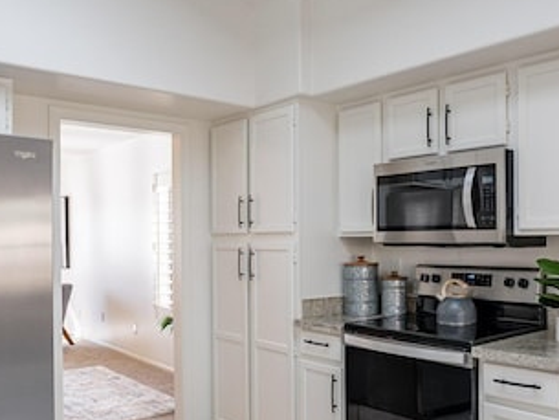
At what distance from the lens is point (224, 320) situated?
3.87 metres

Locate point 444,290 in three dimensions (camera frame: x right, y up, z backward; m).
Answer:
(0.85, -0.42, -2.91)

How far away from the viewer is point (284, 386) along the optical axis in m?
3.36

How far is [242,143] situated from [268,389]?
1528 millimetres

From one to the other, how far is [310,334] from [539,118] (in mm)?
1619

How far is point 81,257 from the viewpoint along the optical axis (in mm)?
8144

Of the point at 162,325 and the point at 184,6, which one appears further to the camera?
the point at 162,325

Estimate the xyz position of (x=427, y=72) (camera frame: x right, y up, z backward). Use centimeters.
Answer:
(73, 66, -285)

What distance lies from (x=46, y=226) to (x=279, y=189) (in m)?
1.32

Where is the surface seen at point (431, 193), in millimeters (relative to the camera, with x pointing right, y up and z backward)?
(758, 77, -2845)

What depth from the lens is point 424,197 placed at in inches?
114

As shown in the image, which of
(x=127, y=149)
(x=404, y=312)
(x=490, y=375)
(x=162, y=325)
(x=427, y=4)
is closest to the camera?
(x=490, y=375)

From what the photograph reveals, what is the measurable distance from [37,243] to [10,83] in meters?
0.82

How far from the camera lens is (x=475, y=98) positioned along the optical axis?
9.05ft

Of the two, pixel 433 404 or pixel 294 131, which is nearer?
pixel 433 404

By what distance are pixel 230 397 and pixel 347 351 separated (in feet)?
3.98

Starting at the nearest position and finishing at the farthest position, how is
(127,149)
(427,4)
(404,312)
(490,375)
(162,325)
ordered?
(490,375) → (427,4) → (404,312) → (162,325) → (127,149)

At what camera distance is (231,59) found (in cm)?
348

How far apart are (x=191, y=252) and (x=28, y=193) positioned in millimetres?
1506

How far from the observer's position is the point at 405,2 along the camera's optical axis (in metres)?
2.84

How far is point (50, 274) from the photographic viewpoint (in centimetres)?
261

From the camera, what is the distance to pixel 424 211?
288 centimetres
